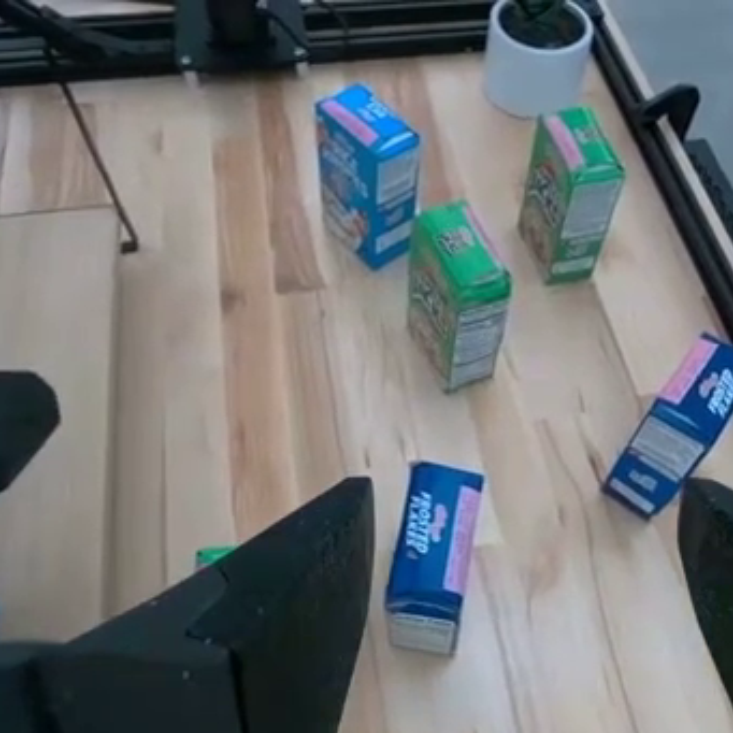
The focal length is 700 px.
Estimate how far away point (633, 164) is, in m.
0.683
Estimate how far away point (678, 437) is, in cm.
40.6
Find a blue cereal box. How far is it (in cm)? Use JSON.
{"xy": [368, 142], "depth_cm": 48.9}
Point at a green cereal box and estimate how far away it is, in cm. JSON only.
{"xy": [575, 179], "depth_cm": 49.5}
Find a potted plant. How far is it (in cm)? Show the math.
Pixel: (523, 35)
Endpoints: (484, 59), (587, 59)
Apparent size = 587 - 484 = 103 px
Actual size ≈ 10.1 cm
Distance from the camera = focal length * actual size / apparent size = 700 * 10.1 / 103 = 68.6 cm
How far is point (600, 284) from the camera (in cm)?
60.2
